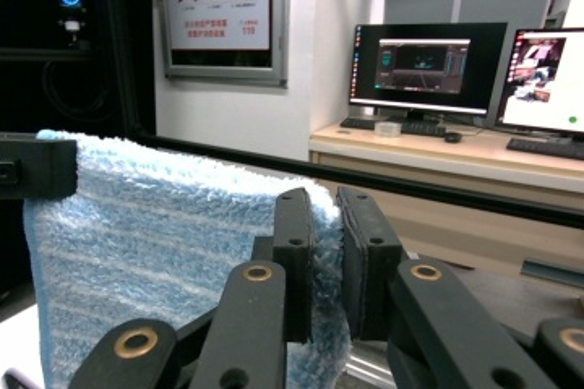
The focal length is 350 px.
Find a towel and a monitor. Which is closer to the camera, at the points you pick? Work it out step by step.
Towel: at (140, 242), depth ≈ 14.5 cm
Monitor: at (424, 65), depth ≈ 150.6 cm
Depths: 14.5 < 150.6
Closer to the camera: towel
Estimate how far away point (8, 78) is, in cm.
119.8
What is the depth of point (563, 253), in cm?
112.9
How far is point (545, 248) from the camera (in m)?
1.15
